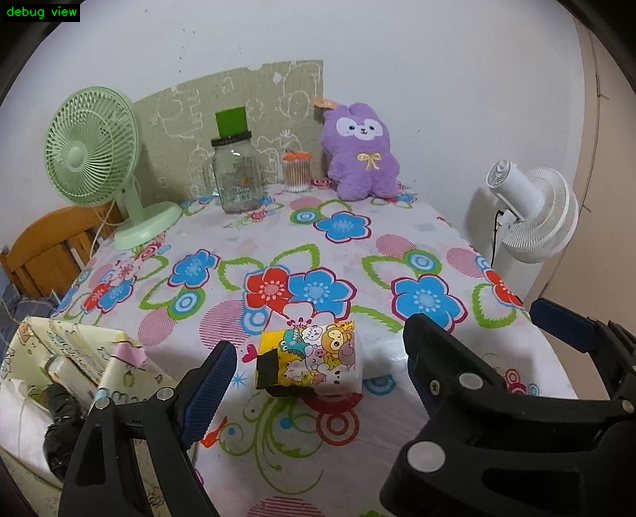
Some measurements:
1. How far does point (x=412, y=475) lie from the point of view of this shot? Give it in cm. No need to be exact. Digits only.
3
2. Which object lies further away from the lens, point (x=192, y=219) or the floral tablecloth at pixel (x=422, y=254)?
point (x=192, y=219)
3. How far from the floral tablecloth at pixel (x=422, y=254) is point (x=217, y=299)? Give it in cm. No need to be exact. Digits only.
25
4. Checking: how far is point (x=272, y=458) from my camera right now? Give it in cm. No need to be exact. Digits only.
13
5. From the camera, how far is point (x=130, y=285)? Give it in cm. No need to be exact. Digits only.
28
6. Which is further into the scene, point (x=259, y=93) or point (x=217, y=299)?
point (x=259, y=93)
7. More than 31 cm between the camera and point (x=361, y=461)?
No
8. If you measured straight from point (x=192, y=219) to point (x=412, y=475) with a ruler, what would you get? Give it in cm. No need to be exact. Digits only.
48
